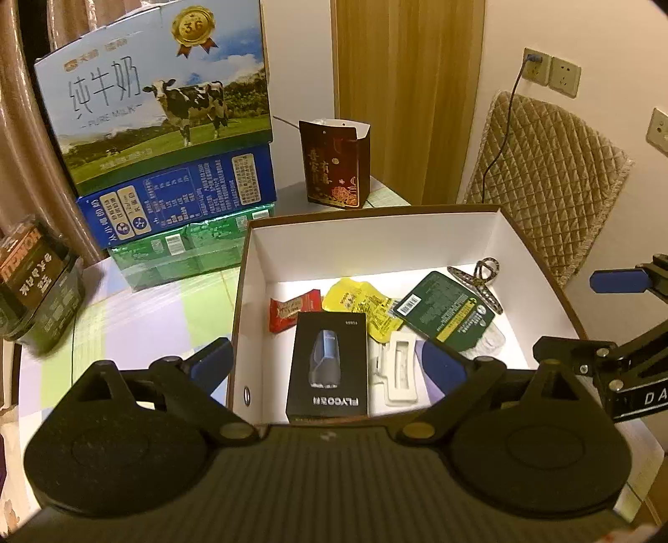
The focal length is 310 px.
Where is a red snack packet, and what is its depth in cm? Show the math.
Location: (292, 311)
Endpoints: (269, 317), (321, 305)
Span in the image = √((321 - 269)² + (317 - 305)²) = 53 px
Physical span ≈ 7.0 cm
Depth = focal length · physical span / span in the image = 310 · 7.0 / 53 = 40.9 cm
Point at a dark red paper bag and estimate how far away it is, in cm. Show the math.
Location: (336, 165)
Endpoints: (303, 163), (369, 163)
Span in the image = 369 - 303 = 66 px
Physical span ≈ 11.5 cm
Depth = focal length · physical span / span in the image = 310 · 11.5 / 66 = 54.0 cm
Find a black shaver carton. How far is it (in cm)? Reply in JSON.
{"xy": [328, 370], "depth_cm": 30.7}
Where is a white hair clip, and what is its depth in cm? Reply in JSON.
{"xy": [403, 368], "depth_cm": 34.4}
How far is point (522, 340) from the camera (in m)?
0.339
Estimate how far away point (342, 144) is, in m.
0.465
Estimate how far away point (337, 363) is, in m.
0.313
